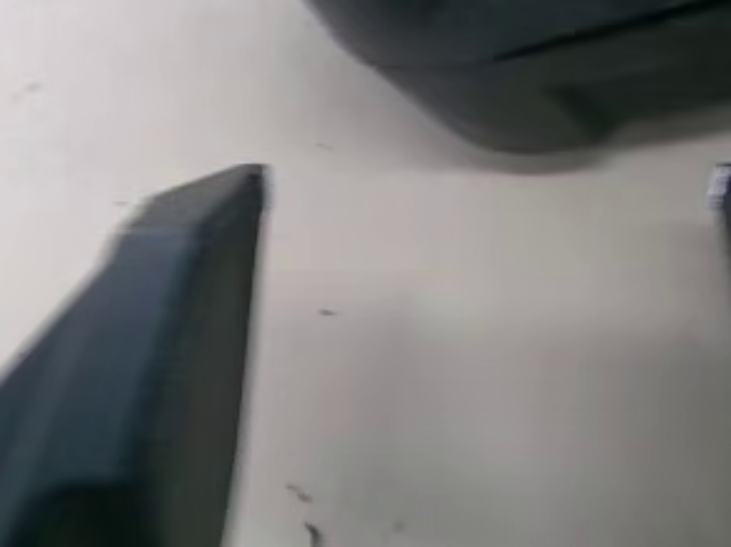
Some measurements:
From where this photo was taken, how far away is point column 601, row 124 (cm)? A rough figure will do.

It's about 12 centimetres away.

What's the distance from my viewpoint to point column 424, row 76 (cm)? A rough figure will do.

Maybe 12 centimetres.

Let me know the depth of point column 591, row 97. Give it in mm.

115 millimetres, roughly.

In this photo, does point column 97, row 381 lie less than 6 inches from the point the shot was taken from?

Yes

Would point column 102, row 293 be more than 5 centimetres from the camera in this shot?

Yes

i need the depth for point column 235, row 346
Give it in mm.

The camera is 90 millimetres from point column 235, row 346.

